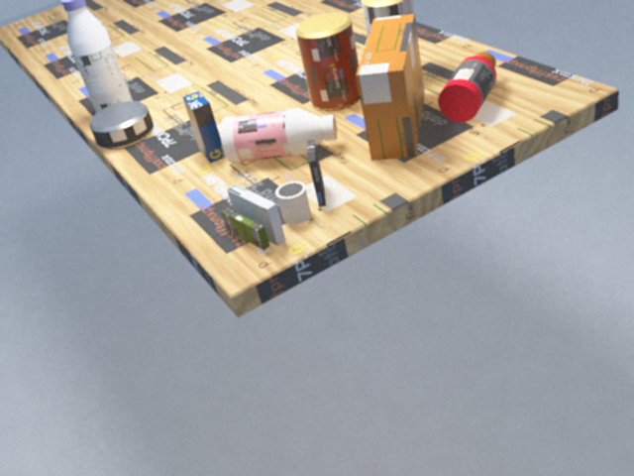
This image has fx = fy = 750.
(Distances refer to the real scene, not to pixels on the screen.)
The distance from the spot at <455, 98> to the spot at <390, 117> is 0.103 meters.
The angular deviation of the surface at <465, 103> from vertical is 0°.
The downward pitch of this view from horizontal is 35°.
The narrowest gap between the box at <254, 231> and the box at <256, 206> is 0.004 meters.
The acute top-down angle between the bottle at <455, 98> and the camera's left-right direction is 64°.
